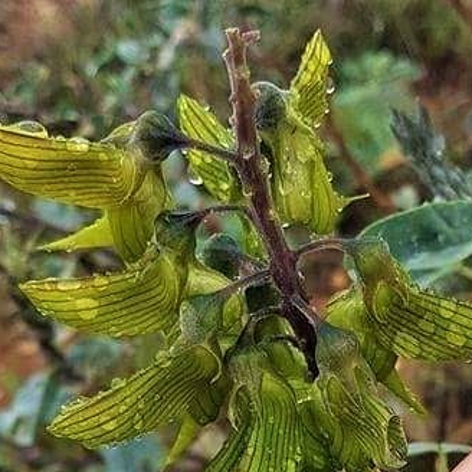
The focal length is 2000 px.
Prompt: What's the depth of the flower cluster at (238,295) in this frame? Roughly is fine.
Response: about 30 cm

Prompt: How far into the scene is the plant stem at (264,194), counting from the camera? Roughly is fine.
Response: about 29 cm

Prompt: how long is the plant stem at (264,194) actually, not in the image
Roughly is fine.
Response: about 5 cm

